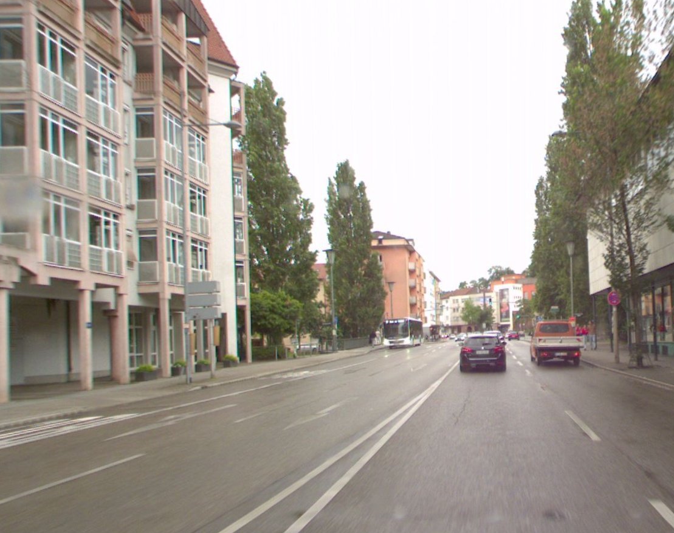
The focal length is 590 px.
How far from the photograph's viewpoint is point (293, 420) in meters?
12.0

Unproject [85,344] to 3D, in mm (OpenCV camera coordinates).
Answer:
(-8490, 2896, 24206)

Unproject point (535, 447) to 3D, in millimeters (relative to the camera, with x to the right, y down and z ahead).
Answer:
(2597, 2352, 7249)

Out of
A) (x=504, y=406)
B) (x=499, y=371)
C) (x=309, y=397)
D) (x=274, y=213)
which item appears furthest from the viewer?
(x=274, y=213)

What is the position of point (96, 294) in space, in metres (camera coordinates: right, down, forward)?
(-9.05, 1.26, 27.09)

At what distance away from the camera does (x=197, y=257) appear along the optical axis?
3294cm

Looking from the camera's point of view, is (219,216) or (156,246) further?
(219,216)

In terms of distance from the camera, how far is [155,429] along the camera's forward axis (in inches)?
496

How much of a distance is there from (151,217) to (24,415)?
13.6 metres

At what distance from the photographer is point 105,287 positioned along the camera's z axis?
25.8m

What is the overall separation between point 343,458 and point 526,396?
707cm

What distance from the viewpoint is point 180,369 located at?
30115 mm

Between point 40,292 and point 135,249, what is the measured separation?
20.2ft

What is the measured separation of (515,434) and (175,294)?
950 inches

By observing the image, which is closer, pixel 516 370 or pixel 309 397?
pixel 309 397

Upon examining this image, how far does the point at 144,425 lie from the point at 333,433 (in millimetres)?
5629

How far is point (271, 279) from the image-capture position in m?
55.7

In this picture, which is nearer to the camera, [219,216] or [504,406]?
[504,406]

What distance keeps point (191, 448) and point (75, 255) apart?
16195 mm

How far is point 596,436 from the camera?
25.2 feet

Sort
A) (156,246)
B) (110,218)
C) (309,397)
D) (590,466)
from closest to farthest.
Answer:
(590,466), (309,397), (110,218), (156,246)

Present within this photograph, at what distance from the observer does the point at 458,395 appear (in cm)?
1403

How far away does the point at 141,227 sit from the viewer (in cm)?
3003
